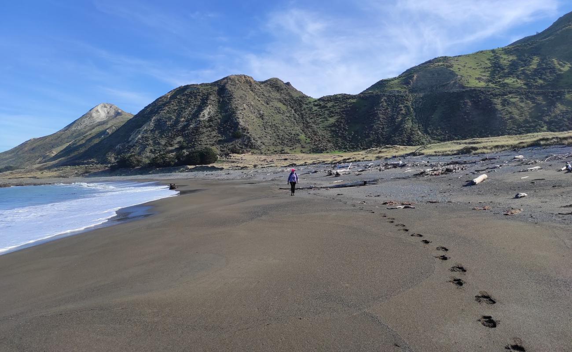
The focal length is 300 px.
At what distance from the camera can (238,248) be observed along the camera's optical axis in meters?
6.02

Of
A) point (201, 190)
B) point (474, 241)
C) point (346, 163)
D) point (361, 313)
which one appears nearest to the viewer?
point (361, 313)

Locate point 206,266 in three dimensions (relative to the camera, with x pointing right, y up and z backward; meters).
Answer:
(-1.32, -1.51, -5.03)

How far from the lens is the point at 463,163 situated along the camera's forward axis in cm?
1959

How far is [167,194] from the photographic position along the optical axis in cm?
2022

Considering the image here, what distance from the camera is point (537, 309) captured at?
119 inches

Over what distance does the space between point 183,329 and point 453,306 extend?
9.31ft

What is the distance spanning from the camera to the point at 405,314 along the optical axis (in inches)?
123

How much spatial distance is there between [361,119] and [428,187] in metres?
67.1

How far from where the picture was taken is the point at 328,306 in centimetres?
340

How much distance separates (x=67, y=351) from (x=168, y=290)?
1.35m

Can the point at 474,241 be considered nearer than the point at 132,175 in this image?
Yes

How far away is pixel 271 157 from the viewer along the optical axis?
51812 mm

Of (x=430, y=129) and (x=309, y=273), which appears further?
(x=430, y=129)

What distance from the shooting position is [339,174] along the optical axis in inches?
877

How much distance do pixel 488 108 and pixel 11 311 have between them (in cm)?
7604

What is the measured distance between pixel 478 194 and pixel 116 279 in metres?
10.1

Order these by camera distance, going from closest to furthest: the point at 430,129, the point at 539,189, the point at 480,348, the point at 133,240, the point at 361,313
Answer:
the point at 480,348, the point at 361,313, the point at 133,240, the point at 539,189, the point at 430,129

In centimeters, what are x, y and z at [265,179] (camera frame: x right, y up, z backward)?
(-184, -29, -2672)

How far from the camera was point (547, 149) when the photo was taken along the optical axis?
818 inches

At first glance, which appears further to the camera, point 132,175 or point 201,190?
point 132,175

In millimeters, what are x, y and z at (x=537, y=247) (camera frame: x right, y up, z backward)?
(3860, -1100, -4668)

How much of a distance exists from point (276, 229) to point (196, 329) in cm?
444
